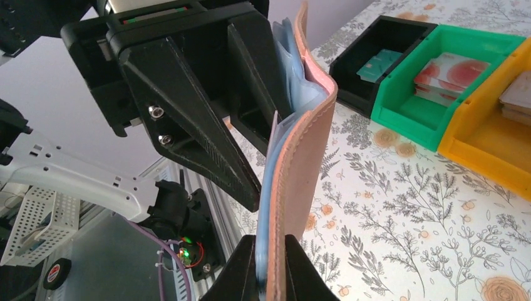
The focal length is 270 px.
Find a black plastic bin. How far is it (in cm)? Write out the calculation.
Pixel: (393, 34)
Edges: (341, 102), (402, 19)
Apparent span = √((402 - 341)² + (102 - 19)²) = 103 px
Actual span ≈ 18.2 cm
Depth = focal length × actual span / apparent span = 270 × 18.2 / 103 = 47.7 cm
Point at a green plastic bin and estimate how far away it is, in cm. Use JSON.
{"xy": [424, 114], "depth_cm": 45.3}
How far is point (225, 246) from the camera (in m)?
0.512
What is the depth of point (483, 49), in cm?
39.8
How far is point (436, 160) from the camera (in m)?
0.404
